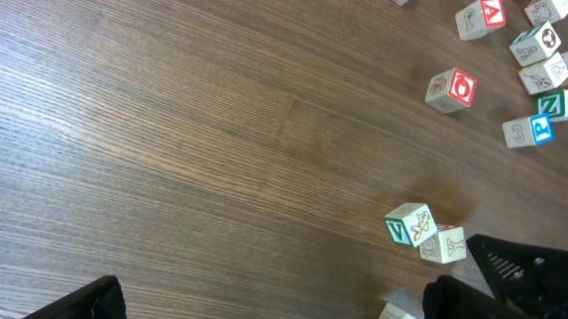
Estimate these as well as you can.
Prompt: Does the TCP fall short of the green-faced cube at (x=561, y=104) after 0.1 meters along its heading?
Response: Yes

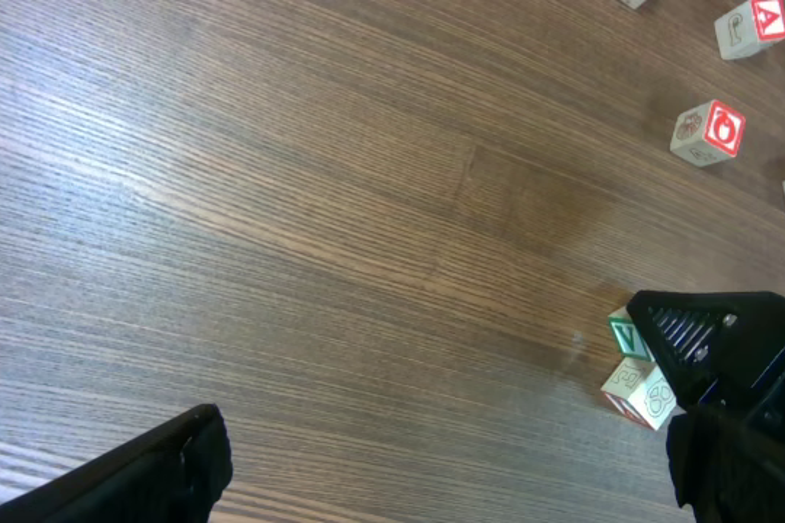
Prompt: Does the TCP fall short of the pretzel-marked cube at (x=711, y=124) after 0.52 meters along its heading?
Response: No

